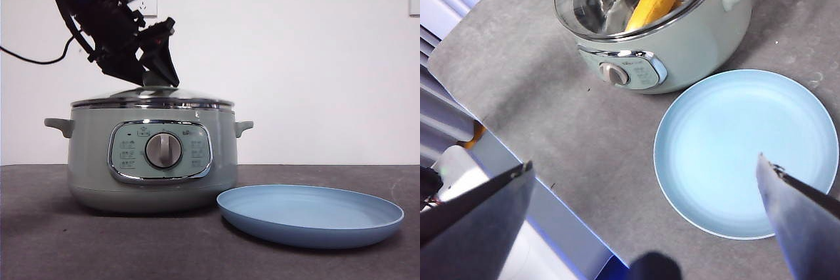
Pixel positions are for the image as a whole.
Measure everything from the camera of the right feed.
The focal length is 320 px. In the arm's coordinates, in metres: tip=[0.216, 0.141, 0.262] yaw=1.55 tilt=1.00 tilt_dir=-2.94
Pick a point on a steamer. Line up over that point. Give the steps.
Steamer: at (699, 30)
Where the gripper would land: (726, 262)
Gap right in the image ~ 0.014 m (measured in the arm's xy plane; from this camera angle, the point appears left of the landing spot)
Gap up in the image ~ 0.218 m
Image right, in the arm's axes = (cos(yaw), sin(yaw)) = (cos(1.55), sin(1.55)) = (0.021, 1.000)
Image up, in the arm's axes = (-sin(yaw), cos(yaw)) = (-1.000, 0.021)
Move = gap right * image right + gap up * image up = 0.014 * (0.021, 1.000) + 0.218 * (-1.000, 0.021) = (-0.218, 0.019) m
Goal = tip + move = (0.216, 0.141) + (-0.218, 0.019) = (-0.002, 0.160) m
Distance to move = sqrt((-0.218)**2 + 0.019**2) = 0.219 m
Lined up already (within 0.02 m)? 0.219 >= 0.02, so no
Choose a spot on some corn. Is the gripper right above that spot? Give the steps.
Corn: at (652, 1)
Where the gripper would land: (726, 262)
Gap right in the image ~ -0.047 m
Gap up in the image ~ 0.313 m
Image right, in the arm's axes = (cos(yaw), sin(yaw)) = (cos(1.55), sin(1.55)) = (0.021, 1.000)
Image up, in the arm's axes = (-sin(yaw), cos(yaw)) = (-1.000, 0.021)
Move = gap right * image right + gap up * image up = -0.047 * (0.021, 1.000) + 0.313 * (-1.000, 0.021) = (-0.314, -0.040) m
Goal = tip + move = (0.216, 0.141) + (-0.314, -0.040) = (-0.098, 0.101) m
Distance to move = sqrt((-0.314)**2 + (-0.040)**2) = 0.317 m
Lined up (within 0.02 m)? 0.317 >= 0.02, so no
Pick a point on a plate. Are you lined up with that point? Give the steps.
Plate: at (747, 152)
Where the gripper would land: (726, 262)
Gap right in the image ~ 0.042 m
Gap up in the image ~ 0.113 m
Image right, in the arm's axes = (cos(yaw), sin(yaw)) = (cos(1.55), sin(1.55)) = (0.021, 1.000)
Image up, in the arm's axes = (-sin(yaw), cos(yaw)) = (-1.000, 0.021)
Move = gap right * image right + gap up * image up = 0.042 * (0.021, 1.000) + 0.113 * (-1.000, 0.021) = (-0.112, 0.044) m
Goal = tip + move = (0.216, 0.141) + (-0.112, 0.044) = (0.104, 0.185) m
Distance to move = sqrt((-0.112)**2 + 0.044**2) = 0.120 m
Lined up (within 0.02 m)? 0.120 >= 0.02, so no
